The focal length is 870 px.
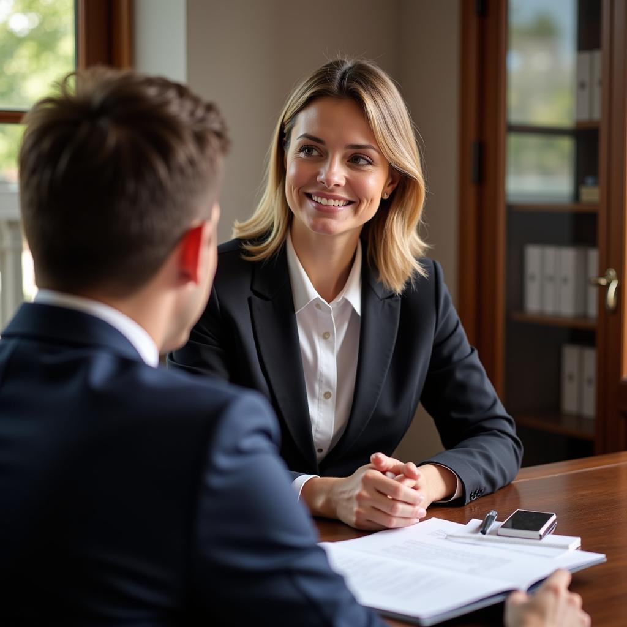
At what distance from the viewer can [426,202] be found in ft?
11.5

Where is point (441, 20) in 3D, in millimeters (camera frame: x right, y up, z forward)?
(495, 1135, 3385)

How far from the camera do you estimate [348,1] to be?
336cm

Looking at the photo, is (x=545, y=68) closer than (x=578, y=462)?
No

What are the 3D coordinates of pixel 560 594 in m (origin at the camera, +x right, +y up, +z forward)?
(0.28, -0.32, 0.99)

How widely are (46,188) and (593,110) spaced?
254cm

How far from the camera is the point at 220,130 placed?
3.02 feet

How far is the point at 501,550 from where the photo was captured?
1248 millimetres

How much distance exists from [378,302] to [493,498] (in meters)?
0.53

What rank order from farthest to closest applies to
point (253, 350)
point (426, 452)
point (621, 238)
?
1. point (426, 452)
2. point (621, 238)
3. point (253, 350)

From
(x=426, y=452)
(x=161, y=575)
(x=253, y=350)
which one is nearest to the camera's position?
(x=161, y=575)

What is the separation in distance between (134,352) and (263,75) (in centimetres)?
243

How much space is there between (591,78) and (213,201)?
2434mm

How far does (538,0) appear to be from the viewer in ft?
10.3

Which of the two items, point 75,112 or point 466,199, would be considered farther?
point 466,199

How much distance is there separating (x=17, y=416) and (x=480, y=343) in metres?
2.78

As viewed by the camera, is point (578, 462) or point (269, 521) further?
point (578, 462)

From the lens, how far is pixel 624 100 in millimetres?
2852

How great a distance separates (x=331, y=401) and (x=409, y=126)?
636 mm

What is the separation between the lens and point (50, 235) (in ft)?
2.80

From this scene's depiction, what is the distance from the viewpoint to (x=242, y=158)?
123 inches

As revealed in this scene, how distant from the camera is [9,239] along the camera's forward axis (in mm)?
3152

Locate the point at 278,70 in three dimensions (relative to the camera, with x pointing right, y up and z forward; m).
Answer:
(-0.13, 0.88, 3.17)
